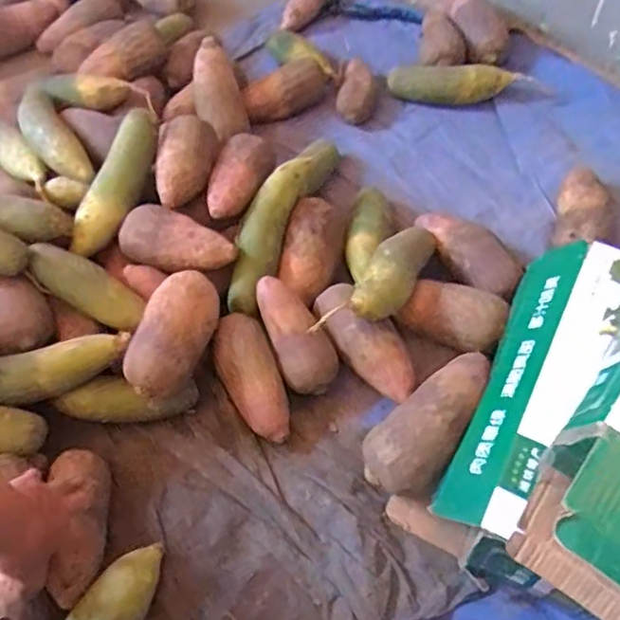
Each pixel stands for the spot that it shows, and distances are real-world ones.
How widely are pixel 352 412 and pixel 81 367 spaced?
31.7cm

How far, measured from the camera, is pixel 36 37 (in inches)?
43.80

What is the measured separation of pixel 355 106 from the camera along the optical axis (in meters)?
0.966

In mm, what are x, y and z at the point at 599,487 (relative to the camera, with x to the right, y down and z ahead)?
(201, 123, 431)

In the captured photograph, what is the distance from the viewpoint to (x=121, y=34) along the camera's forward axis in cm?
95.7

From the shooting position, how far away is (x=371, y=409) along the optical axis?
0.751 metres

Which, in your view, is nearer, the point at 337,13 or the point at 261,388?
the point at 261,388

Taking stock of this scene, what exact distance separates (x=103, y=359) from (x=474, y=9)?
787 millimetres

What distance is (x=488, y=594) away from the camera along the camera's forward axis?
64.1 cm

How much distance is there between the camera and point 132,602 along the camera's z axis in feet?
2.012

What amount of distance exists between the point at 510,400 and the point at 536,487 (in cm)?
10.5

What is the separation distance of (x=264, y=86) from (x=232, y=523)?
642 millimetres

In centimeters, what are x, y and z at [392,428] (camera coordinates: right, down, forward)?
(8.9, 12.9, 67.3)

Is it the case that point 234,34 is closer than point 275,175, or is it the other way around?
point 275,175

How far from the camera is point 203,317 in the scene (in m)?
0.705

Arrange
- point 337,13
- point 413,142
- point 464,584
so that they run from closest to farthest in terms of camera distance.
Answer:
point 464,584 → point 413,142 → point 337,13

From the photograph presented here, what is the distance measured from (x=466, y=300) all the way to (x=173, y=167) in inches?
15.43

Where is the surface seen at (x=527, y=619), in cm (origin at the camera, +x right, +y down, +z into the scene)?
(21.9, 31.2, 62.8)

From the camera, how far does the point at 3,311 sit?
2.274ft

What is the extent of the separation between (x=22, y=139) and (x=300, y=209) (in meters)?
0.405

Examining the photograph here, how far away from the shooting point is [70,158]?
812mm

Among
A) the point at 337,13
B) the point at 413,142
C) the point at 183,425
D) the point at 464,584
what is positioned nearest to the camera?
the point at 464,584

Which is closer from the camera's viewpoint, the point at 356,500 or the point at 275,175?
the point at 356,500
